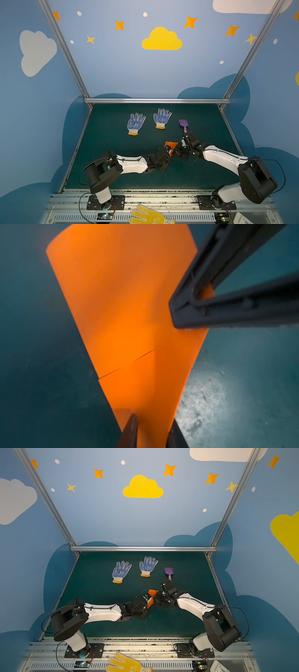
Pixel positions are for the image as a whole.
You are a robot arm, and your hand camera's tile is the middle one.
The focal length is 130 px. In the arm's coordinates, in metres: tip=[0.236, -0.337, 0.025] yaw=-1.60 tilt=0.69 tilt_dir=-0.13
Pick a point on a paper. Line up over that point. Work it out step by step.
Paper: pixel (128, 306)
Spot straight below the gripper: (149, 412)
Error right in the image ≈ -0.018 m
Error up in the image ≈ 0.079 m
Image right, in the arm's axes = (cos(yaw), sin(yaw)) = (cos(-1.60), sin(-1.60)) = (-0.029, -1.000)
Image up, in the arm's axes = (-sin(yaw), cos(yaw)) = (1.000, -0.029)
Move = error right · image right + error up · image up = -0.018 · (-0.029, -1.000) + 0.079 · (1.000, -0.029) = (0.080, 0.016) m
Goal = tip + move = (0.236, -0.337) + (0.080, 0.016) = (0.316, -0.321) m
Distance to move = √(0.080² + 0.016²) = 0.082 m
Lined up before moving (within 0.02 m)? 0.082 ≥ 0.02, so no
